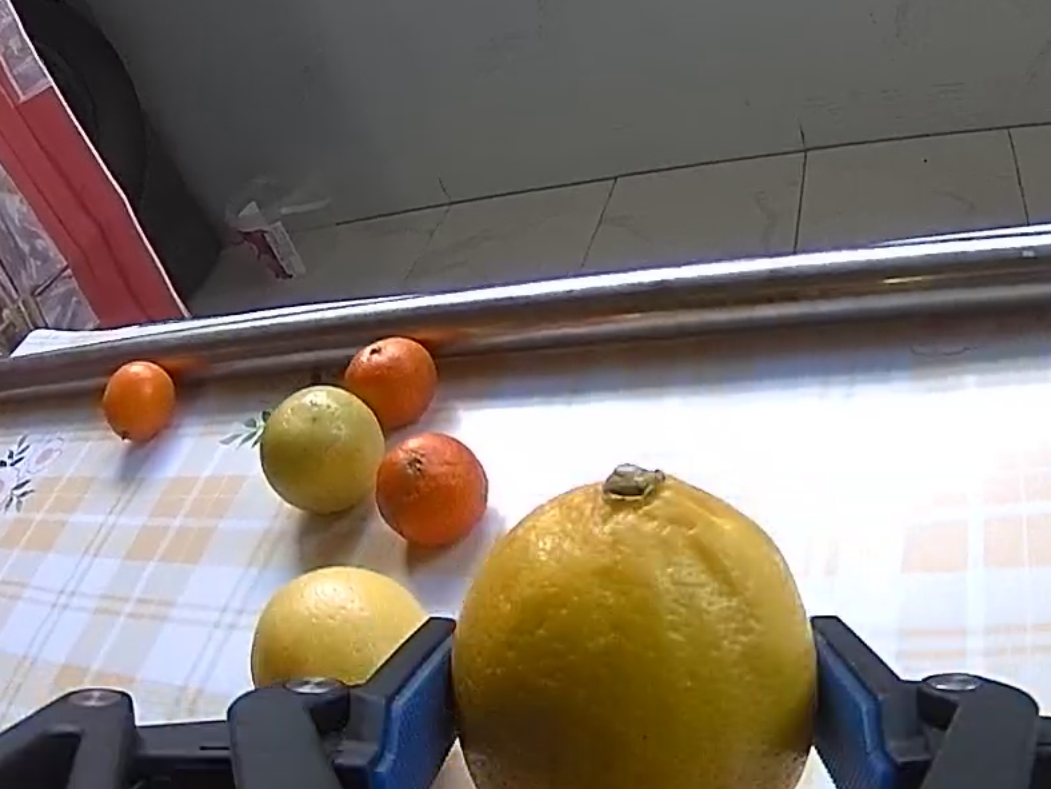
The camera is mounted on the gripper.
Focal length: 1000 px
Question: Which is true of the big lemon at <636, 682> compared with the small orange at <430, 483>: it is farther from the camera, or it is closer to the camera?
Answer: closer

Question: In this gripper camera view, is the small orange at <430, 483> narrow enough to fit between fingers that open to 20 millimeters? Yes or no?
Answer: no

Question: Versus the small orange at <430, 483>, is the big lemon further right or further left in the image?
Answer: right

